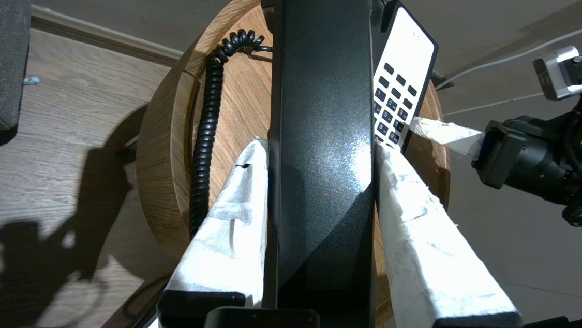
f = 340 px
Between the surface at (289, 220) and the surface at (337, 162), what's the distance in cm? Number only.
2.2

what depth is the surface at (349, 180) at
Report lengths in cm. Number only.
10.1

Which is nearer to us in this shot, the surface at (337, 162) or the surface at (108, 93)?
surface at (337, 162)

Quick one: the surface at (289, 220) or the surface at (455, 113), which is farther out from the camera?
surface at (455, 113)

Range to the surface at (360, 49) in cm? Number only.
11.0

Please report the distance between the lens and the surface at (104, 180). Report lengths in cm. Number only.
74.5

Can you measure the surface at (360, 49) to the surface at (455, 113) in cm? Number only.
113.7

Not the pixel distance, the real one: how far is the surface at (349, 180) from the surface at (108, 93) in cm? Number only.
79.8

